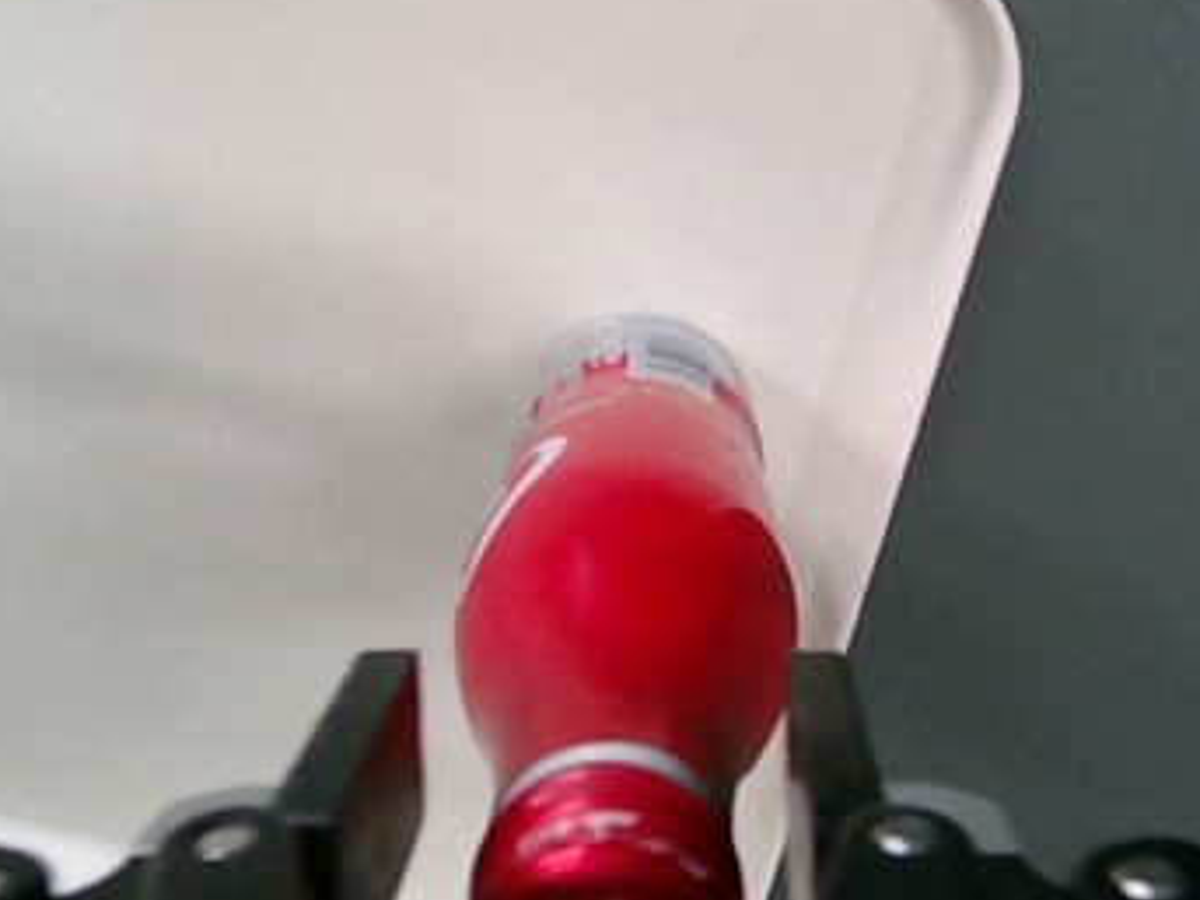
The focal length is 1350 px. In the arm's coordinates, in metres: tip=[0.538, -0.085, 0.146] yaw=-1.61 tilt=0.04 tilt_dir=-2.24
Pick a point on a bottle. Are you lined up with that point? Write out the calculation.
Bottle: at (631, 614)
Spot straight below the gripper: (581, 721)
Gap right in the image ≈ 0.005 m
Gap up in the image ≈ 0.013 m
Image right, in the arm's axes = (cos(yaw), sin(yaw)) = (cos(-1.61), sin(-1.61)) = (-0.039, -0.999)
Image up, in the arm's axes = (-sin(yaw), cos(yaw)) = (0.999, -0.039)
Move = gap right × image right + gap up × image up = 0.005 × (-0.039, -0.999) + 0.013 × (0.999, -0.039) = (0.013, -0.006) m
Target = tip + move = (0.538, -0.085) + (0.013, -0.006) = (0.551, -0.091) m
Length of the move = √(0.013² + (-0.006)²) = 0.014 m
Lined up (within 0.02 m)? 0.014 < 0.02, so yes
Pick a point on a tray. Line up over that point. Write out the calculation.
Tray: at (103, 124)
Spot straight below the gripper: (581, 721)
Gap right in the image ≈ -0.105 m
Gap up in the image ≈ 0.064 m
Image right, in the arm's axes = (cos(yaw), sin(yaw)) = (cos(-1.61), sin(-1.61)) = (-0.039, -0.999)
Image up, in the arm's axes = (-sin(yaw), cos(yaw)) = (0.999, -0.039)
Move = gap right × image right + gap up × image up = -0.105 × (-0.039, -0.999) + 0.064 × (0.999, -0.039) = (0.068, 0.102) m
Target = tip + move = (0.538, -0.085) + (0.068, 0.102) = (0.606, 0.017) m
Length of the move = √(0.068² + 0.102²) = 0.123 m
Lined up already (within 0.02 m)? 0.123 ≥ 0.02, so no
